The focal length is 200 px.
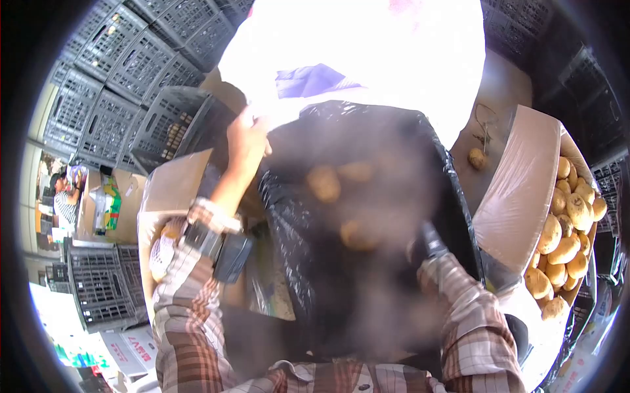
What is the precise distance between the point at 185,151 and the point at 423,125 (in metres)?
0.619

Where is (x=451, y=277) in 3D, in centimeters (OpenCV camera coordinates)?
(19.0, 10.6, 25.0)

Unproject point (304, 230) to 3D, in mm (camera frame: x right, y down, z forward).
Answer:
(-47, 48, 441)

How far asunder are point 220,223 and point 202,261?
57 mm

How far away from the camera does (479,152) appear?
0.512 metres

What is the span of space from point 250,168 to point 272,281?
0.401 m

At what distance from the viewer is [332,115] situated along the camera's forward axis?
401 millimetres

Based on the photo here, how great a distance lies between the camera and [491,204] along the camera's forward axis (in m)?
0.299

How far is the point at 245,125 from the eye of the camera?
0.843 ft

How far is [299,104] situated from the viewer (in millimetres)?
376

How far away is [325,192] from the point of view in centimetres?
53.8

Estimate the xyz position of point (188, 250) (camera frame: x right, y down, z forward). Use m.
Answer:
(-0.175, 0.053, 0.208)

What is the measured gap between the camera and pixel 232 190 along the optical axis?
25.4cm

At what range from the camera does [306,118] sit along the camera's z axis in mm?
384

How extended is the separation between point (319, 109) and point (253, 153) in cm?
18.2

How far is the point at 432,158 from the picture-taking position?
32.7 centimetres
